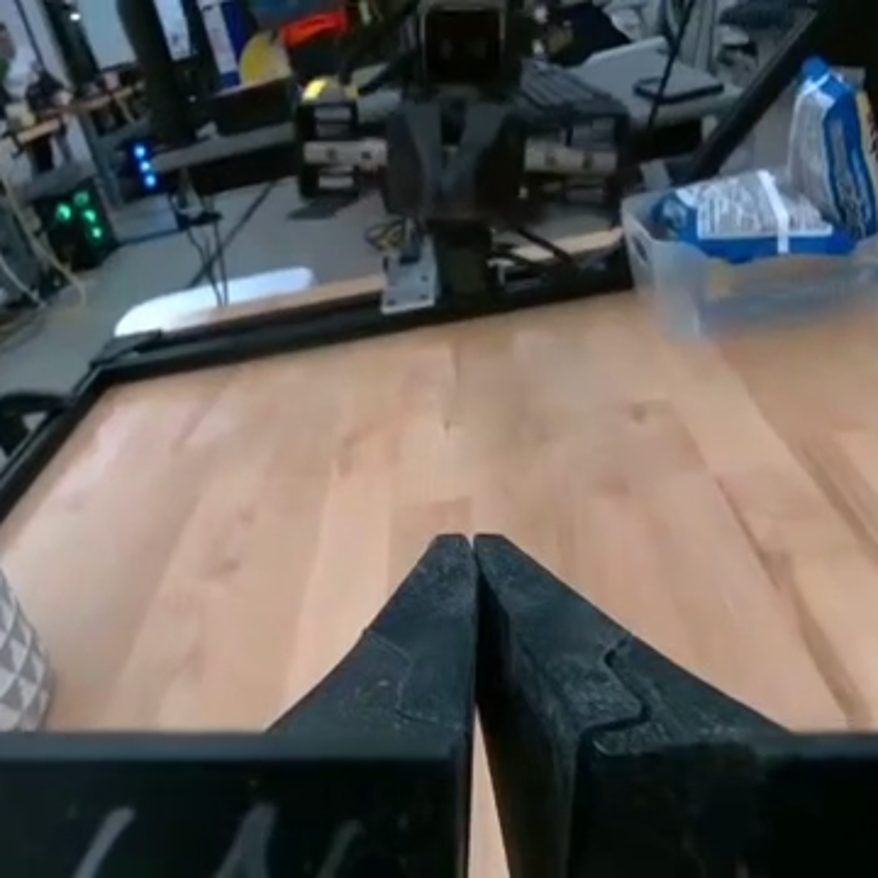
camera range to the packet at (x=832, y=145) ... 54.0 cm
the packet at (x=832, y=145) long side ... 11.8 cm
